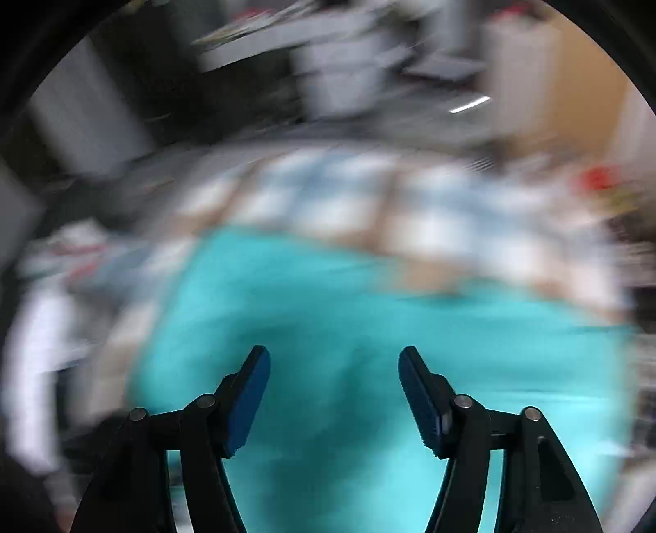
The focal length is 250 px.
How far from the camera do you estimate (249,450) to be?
157 millimetres

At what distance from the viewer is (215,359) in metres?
0.20

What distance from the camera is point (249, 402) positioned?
0.273 feet

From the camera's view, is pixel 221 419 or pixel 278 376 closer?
pixel 221 419

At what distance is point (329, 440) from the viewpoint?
0.516ft

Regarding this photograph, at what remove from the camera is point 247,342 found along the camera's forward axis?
20.7cm

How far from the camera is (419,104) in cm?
75.6

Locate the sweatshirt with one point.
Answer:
(369, 328)

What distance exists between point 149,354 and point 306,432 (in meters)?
0.19

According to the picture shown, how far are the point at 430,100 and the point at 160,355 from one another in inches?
42.29

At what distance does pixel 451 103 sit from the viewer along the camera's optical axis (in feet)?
2.29

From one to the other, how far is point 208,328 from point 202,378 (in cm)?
5.0

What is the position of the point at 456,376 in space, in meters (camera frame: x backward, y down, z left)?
(-0.166, 0.070, -0.092)

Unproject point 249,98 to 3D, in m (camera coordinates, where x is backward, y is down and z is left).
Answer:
(-1.235, -1.195, 0.548)

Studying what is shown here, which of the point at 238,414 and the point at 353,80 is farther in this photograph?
the point at 353,80

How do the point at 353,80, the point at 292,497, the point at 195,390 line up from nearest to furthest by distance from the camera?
the point at 292,497 → the point at 195,390 → the point at 353,80

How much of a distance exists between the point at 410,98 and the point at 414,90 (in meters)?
0.04

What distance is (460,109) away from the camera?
70.5cm
